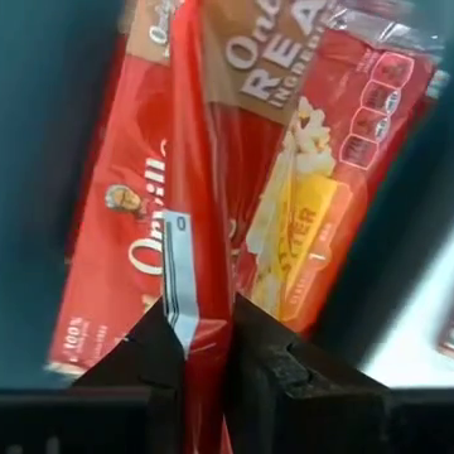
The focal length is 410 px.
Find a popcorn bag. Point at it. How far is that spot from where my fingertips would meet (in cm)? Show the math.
Where the fingertips would meet: at (206, 302), depth ≈ 11.0 cm
Popcorn bag: at (362, 92), depth ≈ 13.5 cm
Ahead = object depth - fingertip depth = 13.5 - 11.0 = 2.5 cm
Right of the fingertips ≈ 5.4 cm
Down from the fingertips ≈ -6.5 cm
Straight-line distance = √(ahead² + right² + down²) = √(2.5² + 5.4² + (-6.5)²) = 8.8 cm
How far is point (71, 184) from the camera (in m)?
0.209
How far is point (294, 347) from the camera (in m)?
0.067
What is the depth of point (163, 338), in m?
0.071
